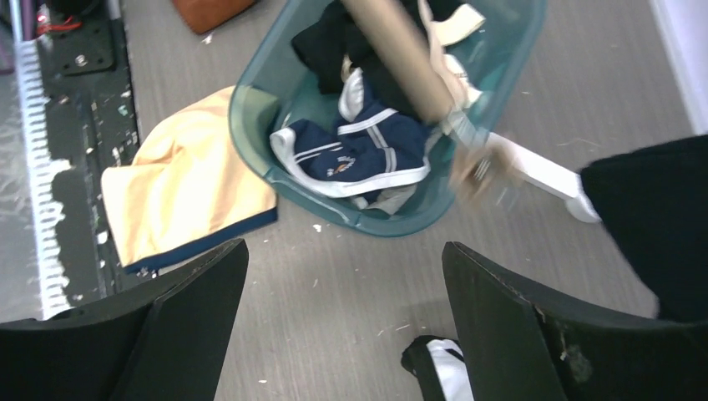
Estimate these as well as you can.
- Which sideways direction, as seen in the image, moves the gripper toward the teal basket located at (276, 98)?
- Left.
- As seen in the frame, on which horizontal side of the black garment located at (644, 185) are the fingertips?
- Left.
- Is the teal basket located at (276, 98) farther from the camera or closer to it than the black garment located at (644, 185)?
- Farther.
- quick one: in the image, would the teal basket located at (276, 98) go down or up to get to the black garment located at (644, 185)?
- Down.
